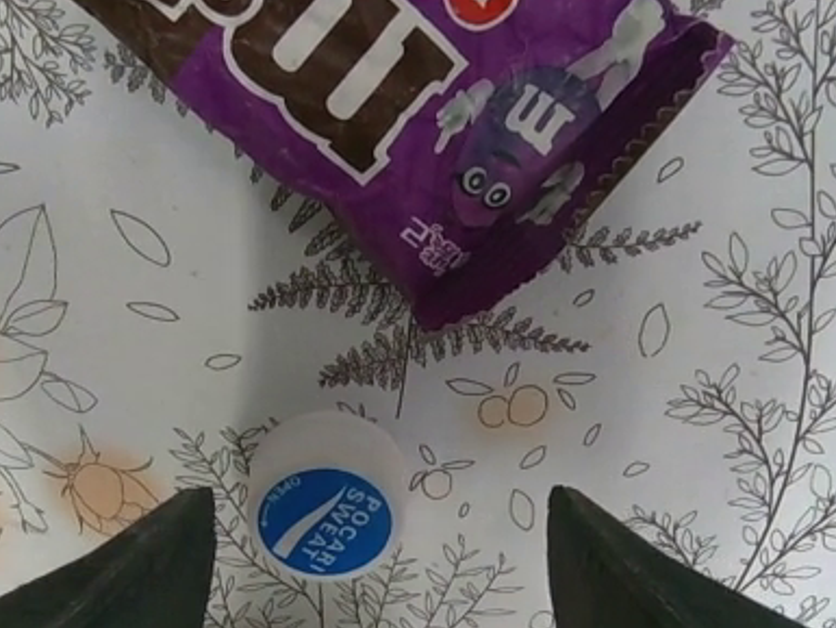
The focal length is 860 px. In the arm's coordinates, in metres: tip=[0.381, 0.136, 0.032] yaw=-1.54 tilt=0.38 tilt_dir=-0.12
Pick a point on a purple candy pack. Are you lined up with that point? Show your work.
Purple candy pack: pixel (418, 38)
Spot straight below the gripper: (378, 490)
Error right in the picture ≈ 0.005 m
Error up in the picture ≈ 0.075 m
Picture right, in the arm's axes = (cos(yaw), sin(yaw)) = (cos(-1.54), sin(-1.54)) = (0.031, -1.000)
Picture up, in the arm's axes = (-sin(yaw), cos(yaw)) = (1.000, 0.031)
Move = error right * picture right + error up * picture up = 0.005 * (0.031, -1.000) + 0.075 * (1.000, 0.031) = (0.075, -0.003) m
Goal = tip + move = (0.381, 0.136) + (0.075, -0.003) = (0.456, 0.133) m
Distance to move = sqrt(0.075^2 + (-0.003)^2) = 0.075 m
Lined up (within 0.02 m)? 0.075 >= 0.02, so no
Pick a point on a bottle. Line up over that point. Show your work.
Bottle: pixel (326, 492)
Spot straight below the gripper: (378, 490)
Error right in the picture ≈ -0.009 m
Error up in the picture ≈ 0.000 m
Picture right, in the arm's axes = (cos(yaw), sin(yaw)) = (cos(-1.54), sin(-1.54)) = (0.031, -1.000)
Picture up, in the arm's axes = (-sin(yaw), cos(yaw)) = (1.000, 0.031)
Move = error right * picture right + error up * picture up = -0.009 * (0.031, -1.000) + 0.000 * (1.000, 0.031) = (0.000, 0.009) m
Goal = tip + move = (0.381, 0.136) + (0.000, 0.009) = (0.381, 0.145) m
Distance to move = sqrt(0.000^2 + 0.009^2) = 0.009 m
Lined up before the move (within 0.02 m)? 0.009 < 0.02, so yes
